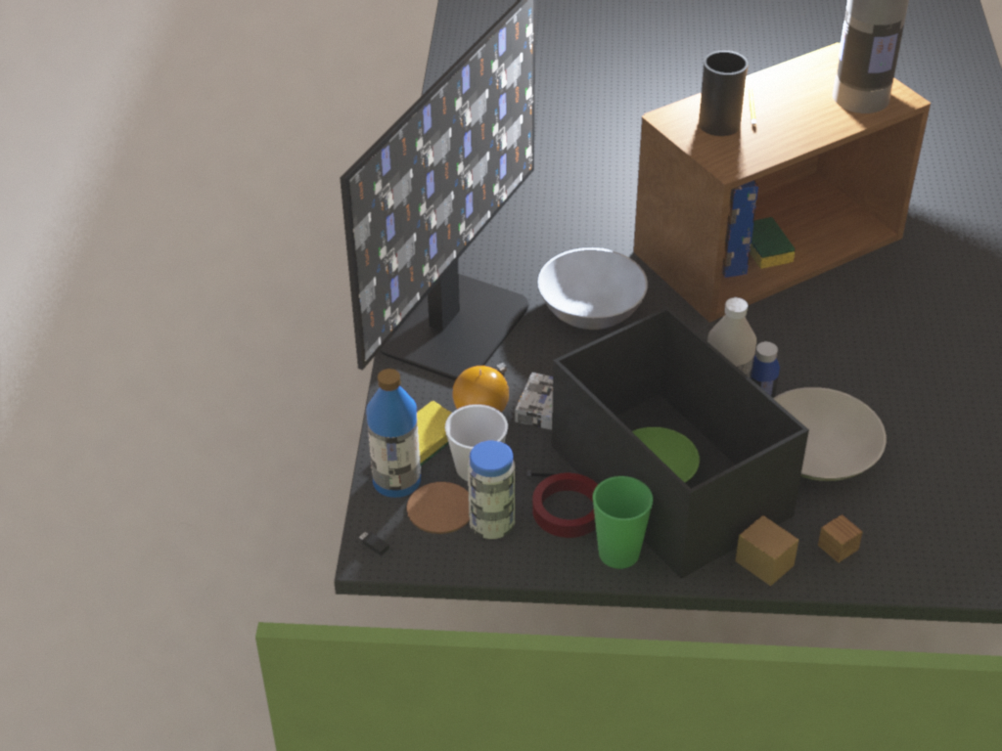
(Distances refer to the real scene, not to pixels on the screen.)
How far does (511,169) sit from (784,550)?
0.771m

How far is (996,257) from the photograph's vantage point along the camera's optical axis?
8.510ft

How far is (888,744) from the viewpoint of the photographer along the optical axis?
170.5cm

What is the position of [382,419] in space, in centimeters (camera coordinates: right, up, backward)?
(-16.0, -5.9, -211.6)

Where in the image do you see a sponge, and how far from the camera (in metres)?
[770,243], 2.559 metres

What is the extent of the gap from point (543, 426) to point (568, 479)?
0.130 meters

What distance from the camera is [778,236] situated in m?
2.573

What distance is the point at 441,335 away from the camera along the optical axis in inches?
96.36

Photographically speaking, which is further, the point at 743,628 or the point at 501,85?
the point at 743,628

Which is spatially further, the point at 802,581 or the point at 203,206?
the point at 203,206

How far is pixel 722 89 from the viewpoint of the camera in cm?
233.2

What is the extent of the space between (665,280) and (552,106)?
0.541 m

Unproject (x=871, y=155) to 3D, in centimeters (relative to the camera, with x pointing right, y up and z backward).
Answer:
(61.3, 36.4, -260.3)

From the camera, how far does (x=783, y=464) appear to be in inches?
81.96

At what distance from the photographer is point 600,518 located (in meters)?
2.055

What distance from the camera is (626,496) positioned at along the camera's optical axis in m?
2.105

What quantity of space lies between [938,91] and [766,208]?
20.82 inches

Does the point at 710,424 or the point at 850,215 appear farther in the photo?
the point at 850,215

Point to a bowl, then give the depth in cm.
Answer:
(592,287), 253.2 cm
